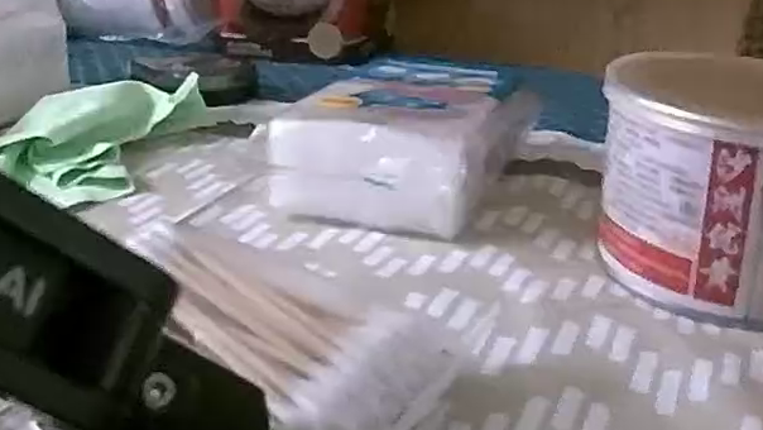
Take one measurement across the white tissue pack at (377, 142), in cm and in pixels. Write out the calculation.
Physical size ≈ 7.6 cm
Edges: (267, 127), (507, 160)
Apparent size = sqrt((507 - 267)^2 + (160 - 127)^2) = 242 px
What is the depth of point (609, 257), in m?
0.247
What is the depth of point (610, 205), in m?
0.243
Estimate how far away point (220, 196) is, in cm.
30.9
